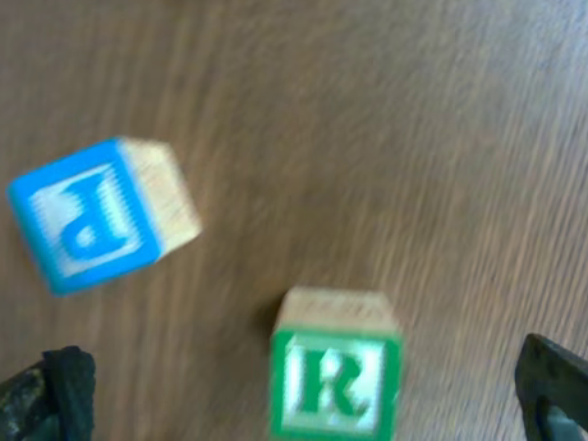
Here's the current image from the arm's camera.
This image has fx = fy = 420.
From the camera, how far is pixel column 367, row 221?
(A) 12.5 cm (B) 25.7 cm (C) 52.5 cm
A

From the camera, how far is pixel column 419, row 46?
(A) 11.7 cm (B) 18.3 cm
A

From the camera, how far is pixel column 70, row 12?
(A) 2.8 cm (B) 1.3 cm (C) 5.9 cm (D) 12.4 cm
D

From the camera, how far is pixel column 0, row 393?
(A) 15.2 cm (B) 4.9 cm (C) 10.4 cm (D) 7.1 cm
D

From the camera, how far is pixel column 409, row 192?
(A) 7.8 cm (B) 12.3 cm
B

